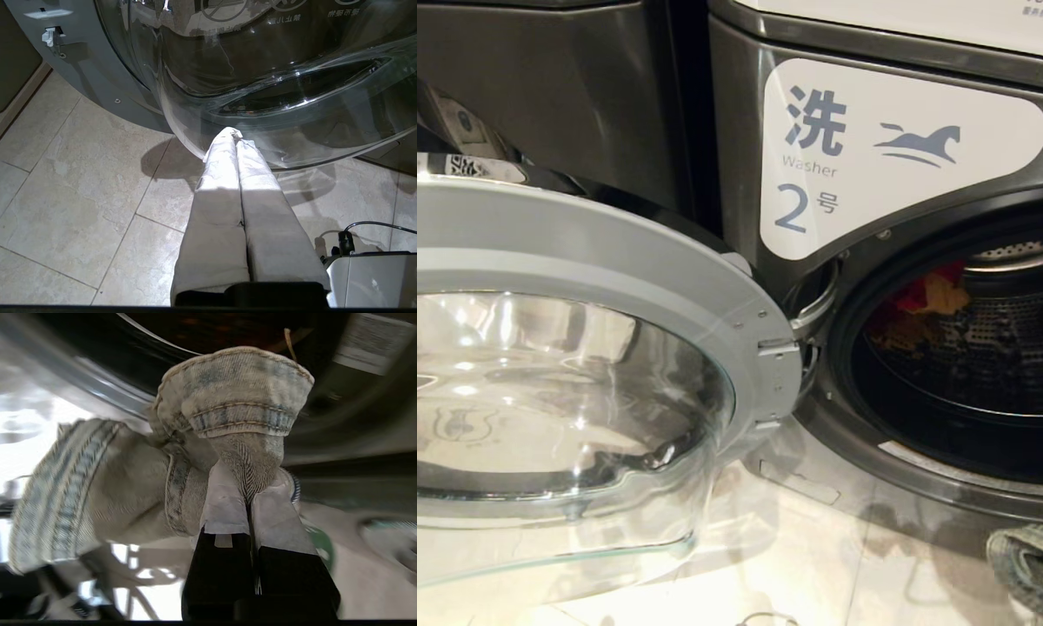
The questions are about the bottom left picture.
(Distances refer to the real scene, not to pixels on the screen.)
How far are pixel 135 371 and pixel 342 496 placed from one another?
39.8 centimetres

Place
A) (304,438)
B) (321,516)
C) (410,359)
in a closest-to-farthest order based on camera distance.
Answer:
(410,359)
(304,438)
(321,516)

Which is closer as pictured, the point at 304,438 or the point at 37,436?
the point at 304,438

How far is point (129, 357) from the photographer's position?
18.64 inches

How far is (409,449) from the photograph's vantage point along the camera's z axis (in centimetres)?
27.2

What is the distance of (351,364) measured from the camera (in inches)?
9.53

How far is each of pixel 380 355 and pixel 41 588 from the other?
2.121 ft

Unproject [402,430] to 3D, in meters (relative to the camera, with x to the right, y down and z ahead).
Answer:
(0.183, -0.037, 0.256)

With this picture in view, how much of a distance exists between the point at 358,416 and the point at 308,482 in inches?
8.21

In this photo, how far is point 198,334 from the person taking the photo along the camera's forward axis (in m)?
0.527

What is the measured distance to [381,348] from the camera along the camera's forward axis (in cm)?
20.8

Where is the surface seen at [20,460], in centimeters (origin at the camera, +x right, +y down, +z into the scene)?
(-48.8, -2.3, 74.6)

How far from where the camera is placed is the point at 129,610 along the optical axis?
0.786 metres

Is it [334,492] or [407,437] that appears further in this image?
[334,492]

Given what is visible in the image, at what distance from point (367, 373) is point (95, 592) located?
23.58 inches

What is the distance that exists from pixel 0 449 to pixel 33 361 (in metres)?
0.387

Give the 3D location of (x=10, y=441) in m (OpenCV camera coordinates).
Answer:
(-0.510, -0.072, 0.743)

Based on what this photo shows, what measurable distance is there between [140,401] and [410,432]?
0.401m

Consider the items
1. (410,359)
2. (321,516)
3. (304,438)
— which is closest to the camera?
(410,359)

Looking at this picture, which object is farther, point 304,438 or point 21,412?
point 21,412

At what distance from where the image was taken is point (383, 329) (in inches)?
7.78

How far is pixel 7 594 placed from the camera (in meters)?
0.536

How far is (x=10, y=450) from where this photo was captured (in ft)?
2.439
